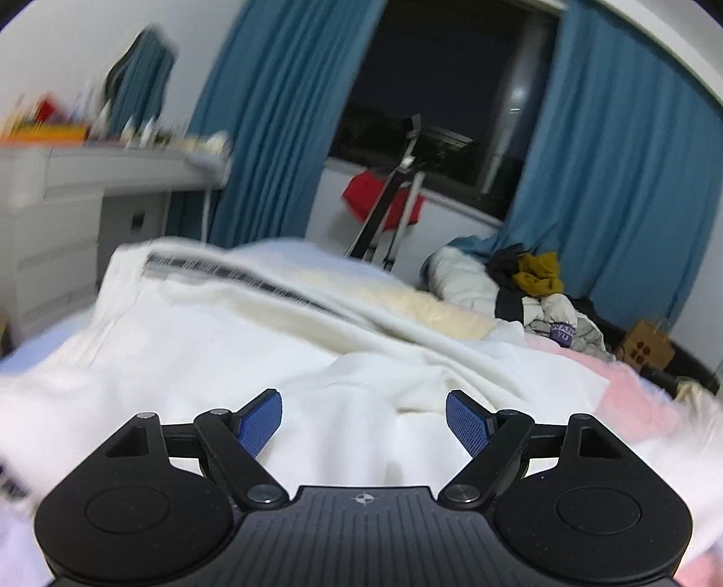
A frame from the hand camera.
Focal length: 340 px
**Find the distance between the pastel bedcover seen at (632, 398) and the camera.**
From the viewpoint of this photo, the pastel bedcover seen at (632, 398) is 0.55 metres away.

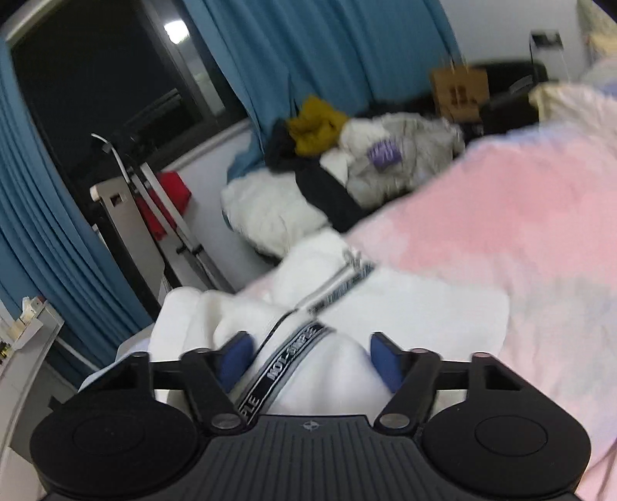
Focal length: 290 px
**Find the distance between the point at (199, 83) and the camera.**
From the viewpoint of this photo, the point at (199, 83) is 1.16 metres away.

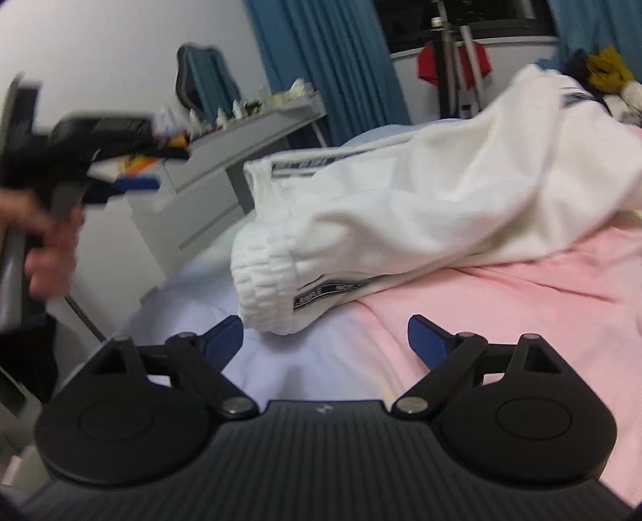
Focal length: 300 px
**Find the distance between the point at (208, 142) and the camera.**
From the viewpoint of this photo, the point at (208, 142) is 1.17 metres away.

